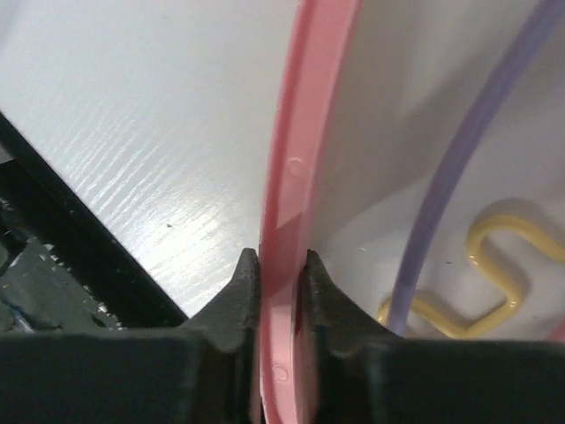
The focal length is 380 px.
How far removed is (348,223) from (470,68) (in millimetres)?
65

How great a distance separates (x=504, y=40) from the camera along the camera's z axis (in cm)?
10.6

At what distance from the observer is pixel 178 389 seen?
0.031 m

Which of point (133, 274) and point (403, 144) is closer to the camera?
point (403, 144)

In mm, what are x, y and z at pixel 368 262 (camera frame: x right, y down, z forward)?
(34, 20, 148)

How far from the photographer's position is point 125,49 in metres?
0.144

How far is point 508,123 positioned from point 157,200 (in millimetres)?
137

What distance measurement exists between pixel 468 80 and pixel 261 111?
0.223ft

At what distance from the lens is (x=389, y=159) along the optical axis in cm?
13.0

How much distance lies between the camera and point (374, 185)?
0.443ft

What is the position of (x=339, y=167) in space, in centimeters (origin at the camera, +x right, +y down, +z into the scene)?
(2.0, -1.6, 13.7)

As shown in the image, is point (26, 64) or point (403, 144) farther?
point (26, 64)

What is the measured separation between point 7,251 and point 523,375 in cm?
23.7

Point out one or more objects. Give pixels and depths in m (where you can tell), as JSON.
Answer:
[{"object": "lavender bar", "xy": [459, 159], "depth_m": 0.123}, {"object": "yellow wavy bar", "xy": [547, 238], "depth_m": 0.123}, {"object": "pink hanger", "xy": [300, 177]}]

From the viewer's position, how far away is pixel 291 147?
0.113 meters

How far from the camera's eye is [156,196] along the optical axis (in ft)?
0.550

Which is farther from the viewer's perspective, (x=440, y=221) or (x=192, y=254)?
(x=192, y=254)

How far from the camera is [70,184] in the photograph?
0.592 feet
